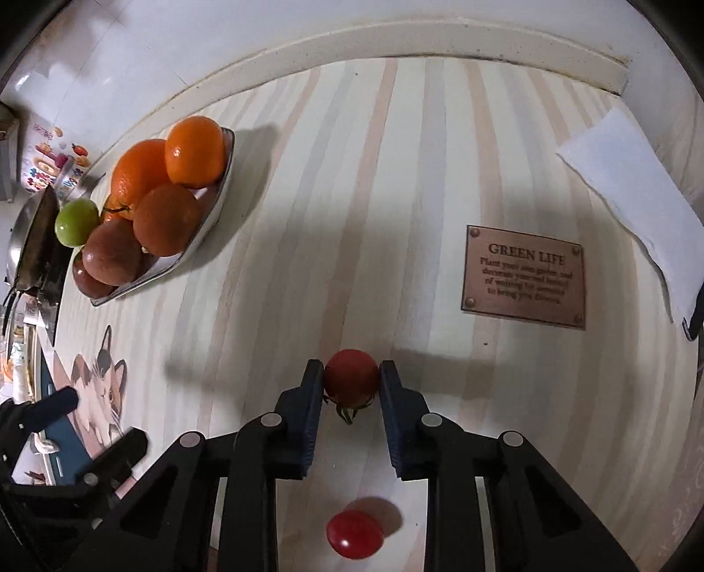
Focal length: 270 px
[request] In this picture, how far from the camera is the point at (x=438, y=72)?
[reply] About 17.0 centimeters.
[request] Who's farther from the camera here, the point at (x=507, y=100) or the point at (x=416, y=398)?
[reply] The point at (x=507, y=100).
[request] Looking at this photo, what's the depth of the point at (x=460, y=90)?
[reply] About 15.9 centimeters.
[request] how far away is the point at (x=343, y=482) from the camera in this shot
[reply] About 12.3 centimeters.
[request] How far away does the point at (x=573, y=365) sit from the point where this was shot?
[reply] About 10.1 centimeters.
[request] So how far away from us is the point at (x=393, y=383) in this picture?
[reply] About 9.6 centimeters.
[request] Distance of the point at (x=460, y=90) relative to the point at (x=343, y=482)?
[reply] About 28.6 centimeters.
